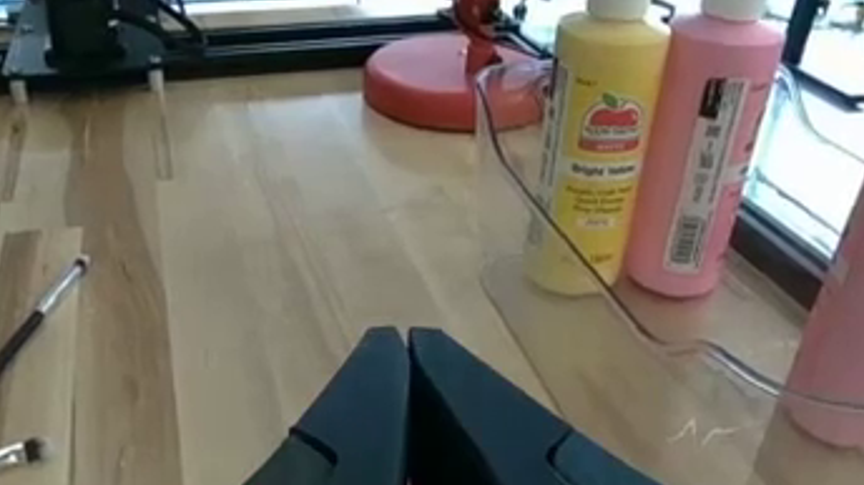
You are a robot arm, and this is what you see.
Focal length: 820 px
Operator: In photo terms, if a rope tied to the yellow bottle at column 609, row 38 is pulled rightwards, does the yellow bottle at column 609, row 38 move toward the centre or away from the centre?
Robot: away from the centre
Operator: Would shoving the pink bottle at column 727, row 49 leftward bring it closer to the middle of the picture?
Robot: yes
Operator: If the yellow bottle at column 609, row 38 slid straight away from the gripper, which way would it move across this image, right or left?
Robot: right
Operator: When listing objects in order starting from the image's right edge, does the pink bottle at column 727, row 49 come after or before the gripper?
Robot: before
